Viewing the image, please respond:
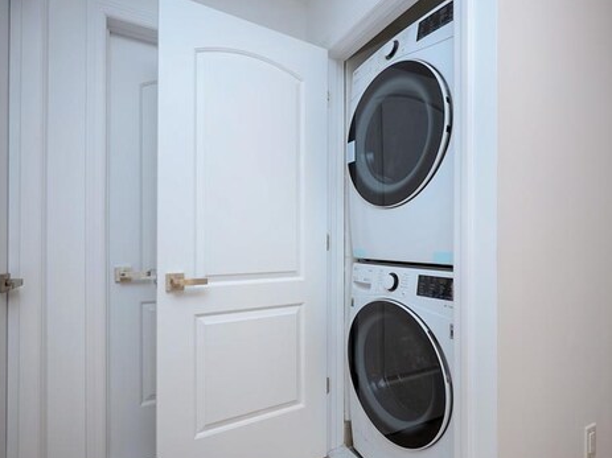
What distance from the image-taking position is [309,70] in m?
1.56

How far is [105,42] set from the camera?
1394 mm

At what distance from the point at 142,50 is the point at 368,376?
5.82ft

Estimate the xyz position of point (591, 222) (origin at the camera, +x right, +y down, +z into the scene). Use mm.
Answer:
(961, -19, 1121)

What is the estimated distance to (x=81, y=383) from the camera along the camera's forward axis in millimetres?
1307

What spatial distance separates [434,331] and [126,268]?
130 centimetres

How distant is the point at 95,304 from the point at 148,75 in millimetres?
1030

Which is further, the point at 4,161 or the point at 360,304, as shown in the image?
the point at 360,304

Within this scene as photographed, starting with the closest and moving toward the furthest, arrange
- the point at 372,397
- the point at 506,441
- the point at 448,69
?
the point at 506,441, the point at 448,69, the point at 372,397

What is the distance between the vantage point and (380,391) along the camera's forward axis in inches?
54.2

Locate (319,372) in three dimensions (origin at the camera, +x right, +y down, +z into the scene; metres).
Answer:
(0.06, 0.68, 1.55)

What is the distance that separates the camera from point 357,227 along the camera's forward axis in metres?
1.54

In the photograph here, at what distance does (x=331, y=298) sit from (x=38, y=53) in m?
1.48

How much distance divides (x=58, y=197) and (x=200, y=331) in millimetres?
744

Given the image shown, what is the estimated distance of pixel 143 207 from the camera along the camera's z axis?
1546 mm

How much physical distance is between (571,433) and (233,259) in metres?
1.30

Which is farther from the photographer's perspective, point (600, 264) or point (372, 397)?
point (372, 397)

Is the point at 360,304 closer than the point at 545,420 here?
No

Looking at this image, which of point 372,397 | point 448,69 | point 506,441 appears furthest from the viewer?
point 372,397

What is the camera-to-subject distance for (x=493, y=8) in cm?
93

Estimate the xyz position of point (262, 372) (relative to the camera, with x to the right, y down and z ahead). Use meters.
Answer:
(-0.18, 0.61, 1.40)

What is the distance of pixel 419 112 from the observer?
1.23m

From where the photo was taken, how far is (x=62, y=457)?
1.28m
